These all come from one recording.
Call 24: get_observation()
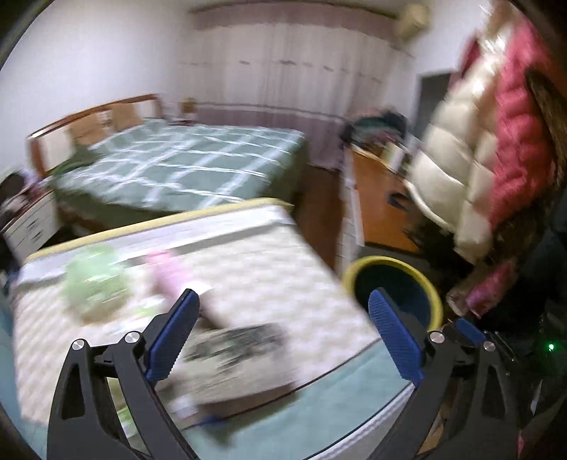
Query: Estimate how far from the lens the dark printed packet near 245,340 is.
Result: 20.1 centimetres
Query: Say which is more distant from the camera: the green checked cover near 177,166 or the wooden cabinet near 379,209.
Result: The green checked cover
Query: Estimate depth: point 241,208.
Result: 46.8 centimetres
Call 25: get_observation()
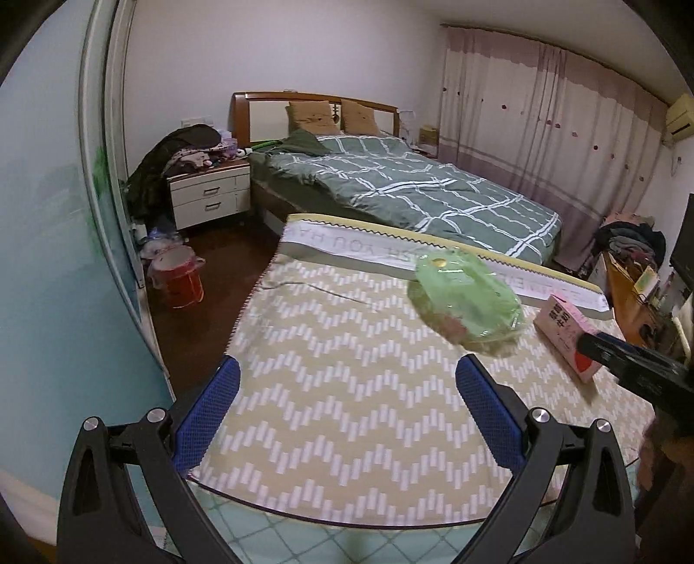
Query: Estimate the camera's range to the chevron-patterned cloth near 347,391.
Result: 20.4 centimetres
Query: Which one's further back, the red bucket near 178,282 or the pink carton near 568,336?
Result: The red bucket
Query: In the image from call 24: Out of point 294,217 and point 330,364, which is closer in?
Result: Point 330,364
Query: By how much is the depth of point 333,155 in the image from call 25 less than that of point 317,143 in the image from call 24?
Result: 107.6 centimetres
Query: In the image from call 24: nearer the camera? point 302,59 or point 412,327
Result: Point 412,327
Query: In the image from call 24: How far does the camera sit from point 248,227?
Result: 43.4 centimetres
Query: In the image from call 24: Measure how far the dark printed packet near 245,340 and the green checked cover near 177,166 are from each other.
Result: 119.4 centimetres
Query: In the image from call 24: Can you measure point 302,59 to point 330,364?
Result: 318.7 centimetres
